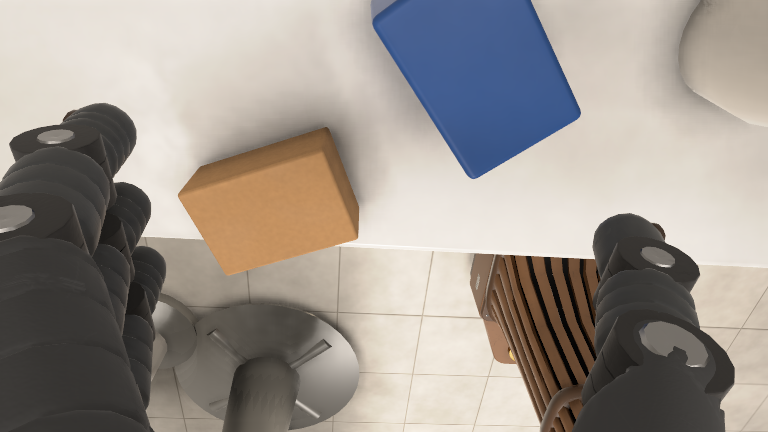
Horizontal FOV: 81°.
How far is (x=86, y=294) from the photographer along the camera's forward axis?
2.38 inches

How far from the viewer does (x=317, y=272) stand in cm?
157.7

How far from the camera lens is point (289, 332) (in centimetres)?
165.1

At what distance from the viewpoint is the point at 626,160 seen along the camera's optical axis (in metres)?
0.43

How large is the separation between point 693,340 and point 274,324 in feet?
5.43

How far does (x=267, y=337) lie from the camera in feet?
5.42

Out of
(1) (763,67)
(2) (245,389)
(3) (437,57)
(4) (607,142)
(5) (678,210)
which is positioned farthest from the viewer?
(2) (245,389)

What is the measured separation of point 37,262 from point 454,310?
169.2 centimetres

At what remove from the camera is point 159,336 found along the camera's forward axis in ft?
5.17

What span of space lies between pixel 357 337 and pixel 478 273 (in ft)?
1.94

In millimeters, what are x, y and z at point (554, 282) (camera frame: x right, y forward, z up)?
(436, 1148, -170)

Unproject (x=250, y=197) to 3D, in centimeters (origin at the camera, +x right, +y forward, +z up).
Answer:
(-11.1, 37.4, 1.5)

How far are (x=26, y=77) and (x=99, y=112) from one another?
0.36 meters

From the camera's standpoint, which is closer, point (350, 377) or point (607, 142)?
point (607, 142)

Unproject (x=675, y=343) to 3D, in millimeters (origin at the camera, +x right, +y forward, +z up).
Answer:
(56, 86, -25)

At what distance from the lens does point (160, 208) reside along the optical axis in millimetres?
444

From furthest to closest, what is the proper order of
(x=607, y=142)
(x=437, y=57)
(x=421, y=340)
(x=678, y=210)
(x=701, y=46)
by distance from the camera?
(x=421, y=340), (x=678, y=210), (x=607, y=142), (x=701, y=46), (x=437, y=57)

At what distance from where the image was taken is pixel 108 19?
0.36 meters

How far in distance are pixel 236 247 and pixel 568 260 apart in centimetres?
97.0

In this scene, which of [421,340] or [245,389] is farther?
[421,340]

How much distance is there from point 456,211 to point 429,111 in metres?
0.20

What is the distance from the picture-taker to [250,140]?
41.2 centimetres

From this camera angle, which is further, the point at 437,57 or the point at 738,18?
the point at 738,18
